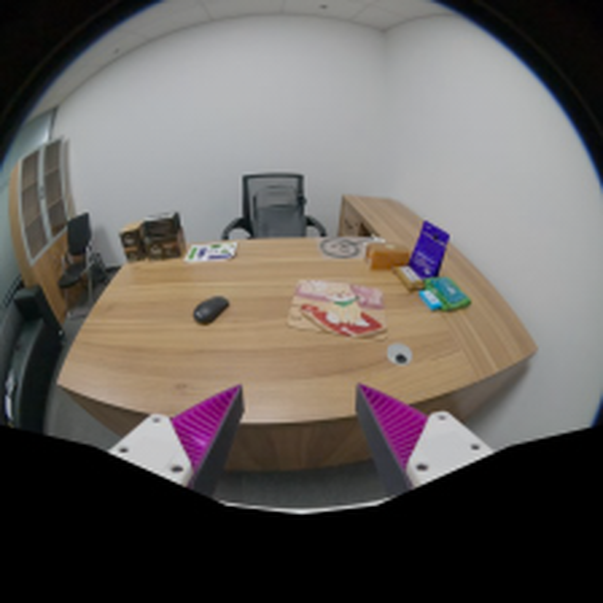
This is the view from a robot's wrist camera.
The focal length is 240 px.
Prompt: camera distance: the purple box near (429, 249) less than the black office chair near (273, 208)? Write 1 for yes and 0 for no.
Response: 1

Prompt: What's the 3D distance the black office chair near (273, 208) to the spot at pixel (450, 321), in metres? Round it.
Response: 1.20 metres

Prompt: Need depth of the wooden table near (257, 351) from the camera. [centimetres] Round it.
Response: 51 centimetres

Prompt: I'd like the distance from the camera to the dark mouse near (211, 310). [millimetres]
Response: 569 millimetres

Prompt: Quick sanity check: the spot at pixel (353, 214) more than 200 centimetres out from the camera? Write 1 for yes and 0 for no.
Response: 0

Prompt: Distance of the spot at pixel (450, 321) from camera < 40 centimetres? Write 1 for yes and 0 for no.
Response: 0

